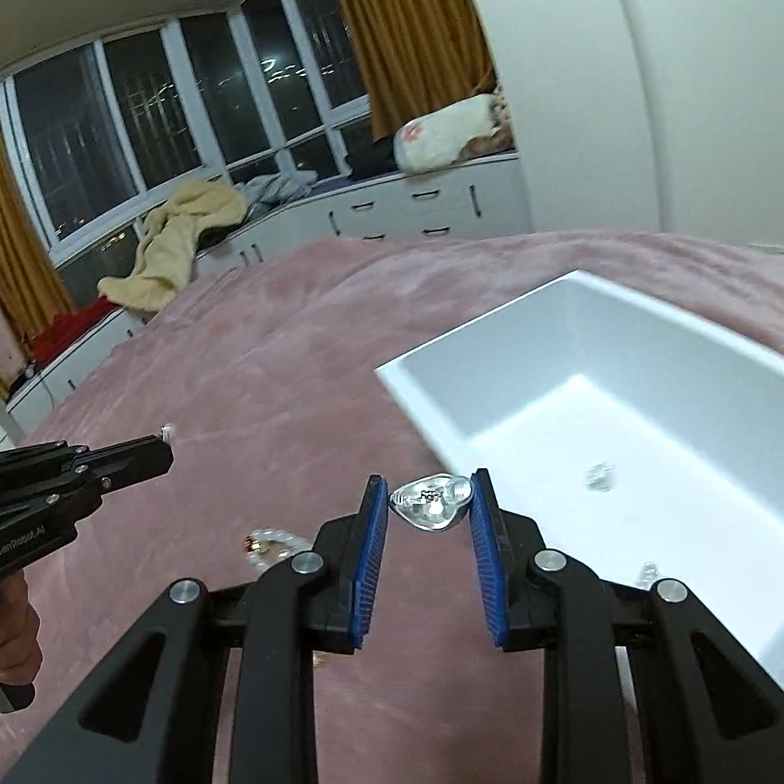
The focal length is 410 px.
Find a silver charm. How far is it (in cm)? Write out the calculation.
Pixel: (430, 506)
Edges: (431, 475), (431, 532)
Size in the image = 532 - 475 = 57 px
True size ~ 1.8 cm
Depth = focal length * true size / size in the image = 410 * 1.8 / 57 = 12.9 cm
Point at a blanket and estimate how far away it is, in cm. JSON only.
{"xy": [271, 339], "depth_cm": 55.9}
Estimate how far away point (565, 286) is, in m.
0.311
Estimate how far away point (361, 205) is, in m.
1.760
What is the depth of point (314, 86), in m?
1.998
